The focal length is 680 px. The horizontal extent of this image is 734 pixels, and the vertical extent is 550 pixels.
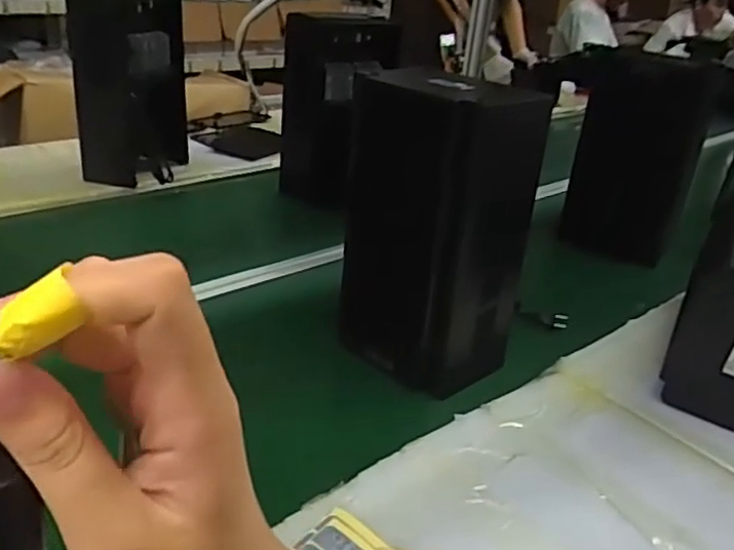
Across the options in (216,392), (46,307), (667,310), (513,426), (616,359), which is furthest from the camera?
(667,310)

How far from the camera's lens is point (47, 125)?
1.568 metres

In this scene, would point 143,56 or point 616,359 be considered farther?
point 143,56

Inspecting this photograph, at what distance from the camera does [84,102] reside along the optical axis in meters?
1.271

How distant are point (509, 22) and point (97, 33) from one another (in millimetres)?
1569

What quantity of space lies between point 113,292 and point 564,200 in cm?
129.5

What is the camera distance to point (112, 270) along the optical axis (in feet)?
0.533

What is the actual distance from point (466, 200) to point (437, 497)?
30.1 centimetres

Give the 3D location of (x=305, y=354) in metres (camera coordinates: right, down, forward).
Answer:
(-0.080, 0.103, 0.883)

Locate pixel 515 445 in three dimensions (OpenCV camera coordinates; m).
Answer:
(0.162, 0.187, 0.741)

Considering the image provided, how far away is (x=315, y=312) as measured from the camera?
2.966 ft

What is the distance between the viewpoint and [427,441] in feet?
2.291

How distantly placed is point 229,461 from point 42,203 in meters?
1.151

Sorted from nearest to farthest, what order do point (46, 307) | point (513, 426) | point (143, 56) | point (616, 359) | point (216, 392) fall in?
point (46, 307) < point (216, 392) < point (513, 426) < point (616, 359) < point (143, 56)

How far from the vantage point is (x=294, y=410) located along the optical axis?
2.833 feet

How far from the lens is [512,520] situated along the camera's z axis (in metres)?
0.627

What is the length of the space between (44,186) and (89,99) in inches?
8.00

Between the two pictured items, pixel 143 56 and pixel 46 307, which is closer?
pixel 46 307

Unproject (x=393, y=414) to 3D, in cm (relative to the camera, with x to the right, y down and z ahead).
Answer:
(3.3, 17.2, 83.9)

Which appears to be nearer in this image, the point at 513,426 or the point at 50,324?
the point at 50,324

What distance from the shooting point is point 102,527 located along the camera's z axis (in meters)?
0.169

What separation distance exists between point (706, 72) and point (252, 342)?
0.852 m

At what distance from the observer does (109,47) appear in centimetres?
123.0
